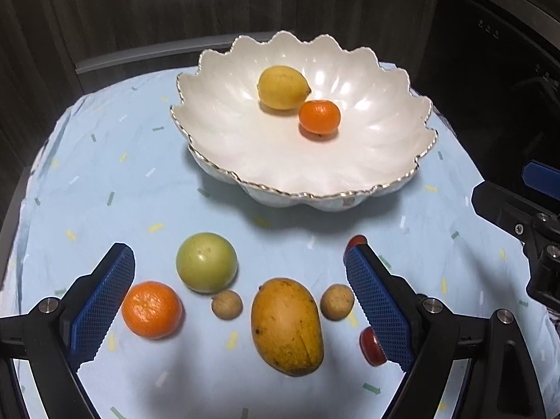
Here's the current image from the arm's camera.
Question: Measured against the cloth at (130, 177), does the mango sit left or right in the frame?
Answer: right

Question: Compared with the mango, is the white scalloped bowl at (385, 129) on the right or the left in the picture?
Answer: right

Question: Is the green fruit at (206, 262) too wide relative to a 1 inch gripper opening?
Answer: yes

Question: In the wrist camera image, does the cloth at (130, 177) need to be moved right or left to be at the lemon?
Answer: right

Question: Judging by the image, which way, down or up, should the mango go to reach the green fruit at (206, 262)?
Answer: up

